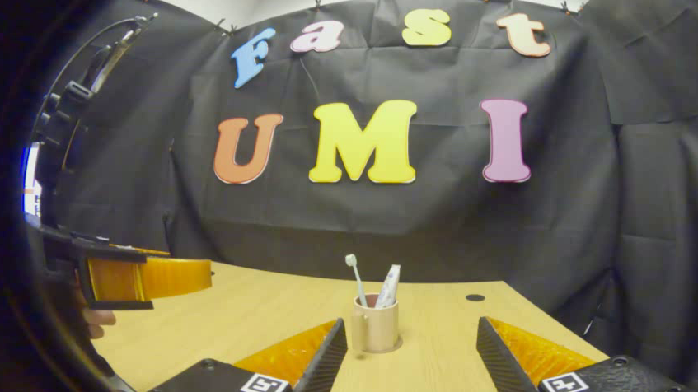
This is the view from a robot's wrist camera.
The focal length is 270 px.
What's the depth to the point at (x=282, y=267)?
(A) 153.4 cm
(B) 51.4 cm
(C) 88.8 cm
C
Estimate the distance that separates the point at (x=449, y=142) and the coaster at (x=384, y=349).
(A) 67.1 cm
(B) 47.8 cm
A
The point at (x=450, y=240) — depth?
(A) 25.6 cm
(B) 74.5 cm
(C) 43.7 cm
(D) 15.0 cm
B
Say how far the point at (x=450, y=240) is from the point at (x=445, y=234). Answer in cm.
2.6 cm
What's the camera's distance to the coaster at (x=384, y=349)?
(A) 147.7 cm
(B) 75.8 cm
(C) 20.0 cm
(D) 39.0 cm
D
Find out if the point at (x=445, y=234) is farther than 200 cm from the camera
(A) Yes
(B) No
B
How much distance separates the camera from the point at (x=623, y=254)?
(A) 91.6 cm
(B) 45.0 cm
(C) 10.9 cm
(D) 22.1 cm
B
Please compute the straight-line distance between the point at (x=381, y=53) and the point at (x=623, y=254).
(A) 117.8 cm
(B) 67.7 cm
A
